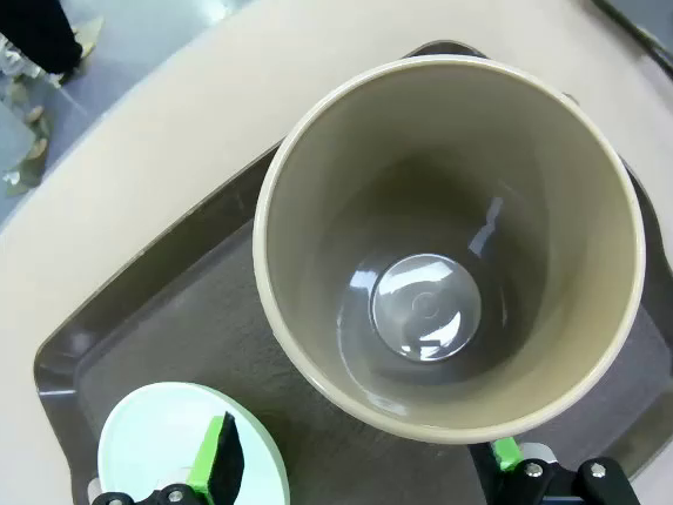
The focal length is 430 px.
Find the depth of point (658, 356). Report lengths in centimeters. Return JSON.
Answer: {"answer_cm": 20.6}
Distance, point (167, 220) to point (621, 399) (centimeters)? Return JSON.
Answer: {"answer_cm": 30.7}
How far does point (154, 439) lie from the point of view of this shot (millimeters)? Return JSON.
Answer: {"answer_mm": 212}
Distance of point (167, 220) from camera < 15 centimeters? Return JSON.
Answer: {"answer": false}
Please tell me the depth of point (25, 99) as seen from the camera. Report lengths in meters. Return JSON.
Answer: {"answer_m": 1.371}
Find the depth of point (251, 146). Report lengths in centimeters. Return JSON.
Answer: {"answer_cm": 26.9}
